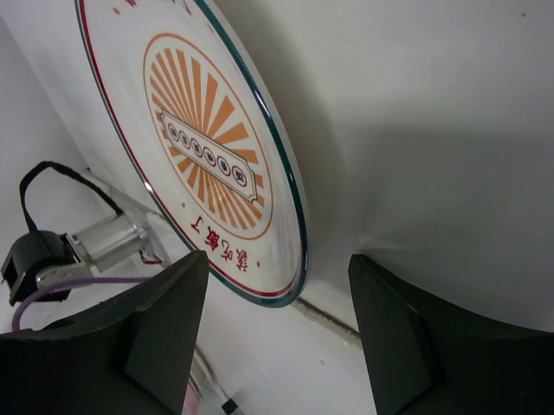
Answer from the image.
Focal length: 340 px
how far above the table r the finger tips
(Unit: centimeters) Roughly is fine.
2
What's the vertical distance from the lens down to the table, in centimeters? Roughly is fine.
8
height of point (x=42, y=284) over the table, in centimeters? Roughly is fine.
14
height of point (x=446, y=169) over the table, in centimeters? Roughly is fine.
0
